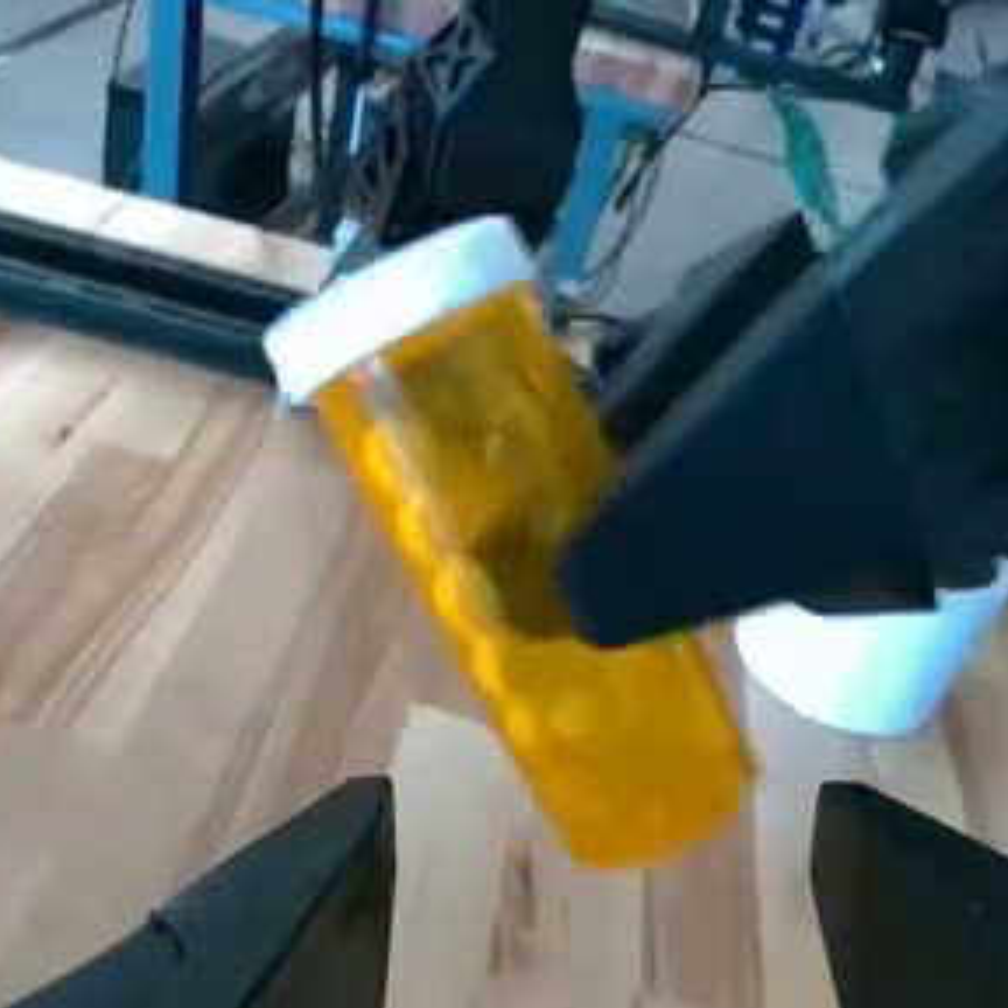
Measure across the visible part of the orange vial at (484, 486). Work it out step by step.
True size ≈ 7.3 cm
Edge pixels: (379, 264), (660, 854)
Size in the image = √((660 − 379)² + (854 − 264)²) = 653 px
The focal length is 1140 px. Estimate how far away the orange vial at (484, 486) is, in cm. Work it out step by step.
Distance = focal length × true size / size in the image = 1140 × 7.3 / 653 = 12.7 cm
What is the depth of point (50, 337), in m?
0.569
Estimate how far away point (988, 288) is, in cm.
11.3
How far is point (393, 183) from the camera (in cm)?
51.4
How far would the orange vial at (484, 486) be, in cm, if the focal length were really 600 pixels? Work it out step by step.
Distance = focal length × true size / size in the image = 600 × 7.3 / 653 = 6.7 cm
